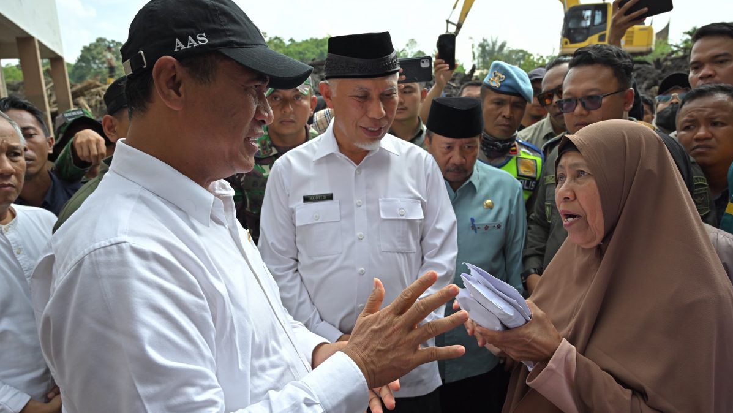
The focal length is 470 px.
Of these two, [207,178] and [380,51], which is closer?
[207,178]

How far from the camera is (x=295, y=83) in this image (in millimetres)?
1444

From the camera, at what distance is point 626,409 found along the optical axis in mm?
1759

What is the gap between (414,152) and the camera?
9.56 feet

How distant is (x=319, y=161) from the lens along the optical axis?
9.31 feet

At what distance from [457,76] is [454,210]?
1778 cm

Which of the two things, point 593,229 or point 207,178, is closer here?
point 207,178

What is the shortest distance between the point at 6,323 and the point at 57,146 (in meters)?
2.48

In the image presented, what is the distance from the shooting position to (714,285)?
5.91ft

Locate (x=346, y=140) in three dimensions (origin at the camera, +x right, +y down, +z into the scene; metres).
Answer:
(-0.12, -0.40, 2.82)

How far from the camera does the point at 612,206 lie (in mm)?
2007

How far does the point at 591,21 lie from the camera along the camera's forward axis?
11845mm

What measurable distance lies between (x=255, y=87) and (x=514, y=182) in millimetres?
2319

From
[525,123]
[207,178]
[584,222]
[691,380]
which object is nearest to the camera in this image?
[207,178]

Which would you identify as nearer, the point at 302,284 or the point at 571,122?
the point at 302,284

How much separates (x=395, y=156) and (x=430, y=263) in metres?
0.68

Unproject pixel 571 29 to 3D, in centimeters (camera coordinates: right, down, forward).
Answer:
(533, -462, 1224)

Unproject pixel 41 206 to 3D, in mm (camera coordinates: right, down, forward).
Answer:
(-2284, -2, 3308)

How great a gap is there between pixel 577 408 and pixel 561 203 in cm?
86

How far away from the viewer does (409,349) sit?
140 centimetres

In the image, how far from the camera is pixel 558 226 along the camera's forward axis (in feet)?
9.70

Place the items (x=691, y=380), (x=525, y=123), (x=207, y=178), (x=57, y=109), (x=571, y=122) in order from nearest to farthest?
1. (x=207, y=178)
2. (x=691, y=380)
3. (x=571, y=122)
4. (x=525, y=123)
5. (x=57, y=109)

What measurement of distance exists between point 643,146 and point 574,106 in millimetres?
1284
